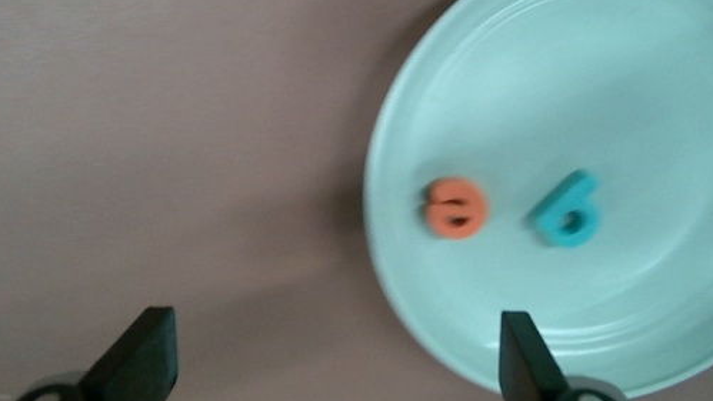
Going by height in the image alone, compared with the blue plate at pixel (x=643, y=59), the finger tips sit lower.
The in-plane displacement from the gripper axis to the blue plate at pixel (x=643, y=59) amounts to 12.1 cm right and 7.8 cm up.
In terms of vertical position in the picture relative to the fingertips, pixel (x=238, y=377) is further down.
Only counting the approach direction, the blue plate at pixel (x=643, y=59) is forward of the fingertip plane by 7.2 cm.
